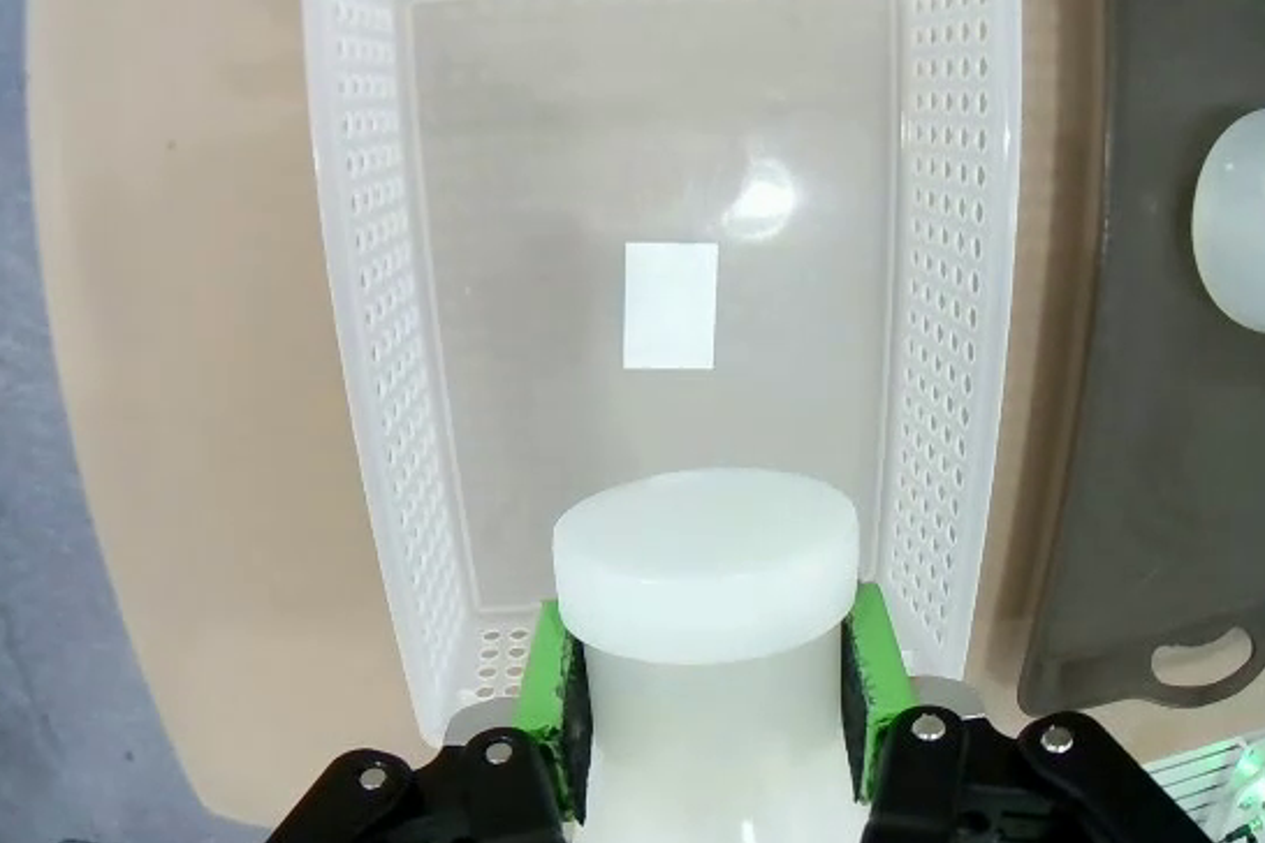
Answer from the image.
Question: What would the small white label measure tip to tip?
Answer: 0.049 metres

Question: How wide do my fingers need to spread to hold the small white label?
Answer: 0.034 metres

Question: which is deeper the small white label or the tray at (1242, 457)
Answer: The tray

